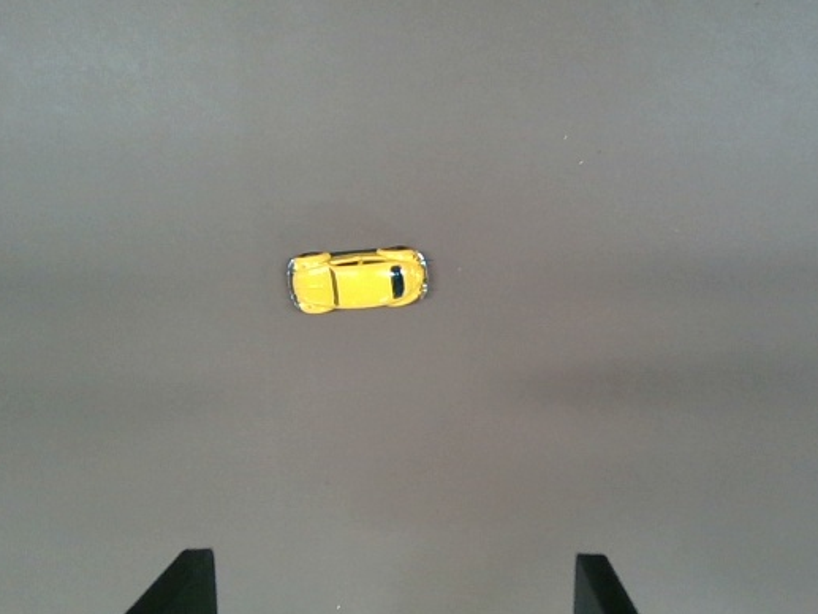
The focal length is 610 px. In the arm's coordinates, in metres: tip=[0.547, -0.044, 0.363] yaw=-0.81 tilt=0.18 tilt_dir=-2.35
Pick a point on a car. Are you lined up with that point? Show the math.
Car: pixel (390, 277)
Where the gripper would land: (419, 294)
Offset right in the image ≈ -0.022 m
Offset up in the image ≈ 0.018 m
Image right, in the arm's axes = (cos(yaw), sin(yaw)) = (cos(-0.81), sin(-0.81)) = (0.689, -0.724)
Image up, in the arm's axes = (-sin(yaw), cos(yaw)) = (0.724, 0.689)
Move = offset right * image right + offset up * image up = -0.022 * (0.689, -0.724) + 0.018 * (0.724, 0.689) = (-0.002, 0.028) m
Goal = tip + move = (0.547, -0.044) + (-0.002, 0.028) = (0.545, -0.016) m
Distance to move = sqrt((-0.002)^2 + 0.028^2) = 0.028 m
Lined up (within 0.02 m)? 0.028 >= 0.02, so no
